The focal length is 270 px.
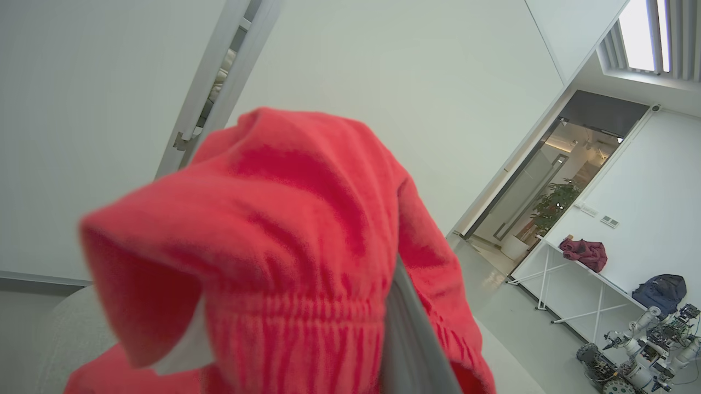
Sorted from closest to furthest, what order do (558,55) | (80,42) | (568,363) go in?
1. (80,42)
2. (558,55)
3. (568,363)

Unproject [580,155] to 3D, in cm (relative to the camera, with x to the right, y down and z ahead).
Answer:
(322.5, -56.3, 368.0)

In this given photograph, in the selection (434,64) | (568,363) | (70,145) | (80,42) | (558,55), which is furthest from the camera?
(568,363)

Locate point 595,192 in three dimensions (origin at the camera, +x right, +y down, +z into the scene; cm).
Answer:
(287.7, -4.1, 307.4)

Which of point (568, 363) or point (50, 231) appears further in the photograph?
point (568, 363)

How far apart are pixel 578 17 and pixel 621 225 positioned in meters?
2.95

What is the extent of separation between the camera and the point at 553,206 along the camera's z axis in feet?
12.54

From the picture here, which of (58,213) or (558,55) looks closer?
(58,213)

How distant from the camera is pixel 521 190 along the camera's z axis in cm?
419.8

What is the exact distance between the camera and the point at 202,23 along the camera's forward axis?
18.93 inches

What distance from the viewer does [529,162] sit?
399.5 centimetres

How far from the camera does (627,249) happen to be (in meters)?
2.64

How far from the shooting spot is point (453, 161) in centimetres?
97.4

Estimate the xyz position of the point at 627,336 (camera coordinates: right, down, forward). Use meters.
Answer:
(2.282, 1.155, 2.086)

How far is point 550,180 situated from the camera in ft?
13.04

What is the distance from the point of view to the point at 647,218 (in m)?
2.59

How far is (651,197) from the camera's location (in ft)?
8.54

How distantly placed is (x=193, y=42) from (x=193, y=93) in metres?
0.09

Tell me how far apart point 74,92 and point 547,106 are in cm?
142.6

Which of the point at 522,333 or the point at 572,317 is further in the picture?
the point at 572,317

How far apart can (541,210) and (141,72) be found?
4800 millimetres

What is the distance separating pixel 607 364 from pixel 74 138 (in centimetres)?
335.9

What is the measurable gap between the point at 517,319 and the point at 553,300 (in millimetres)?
864
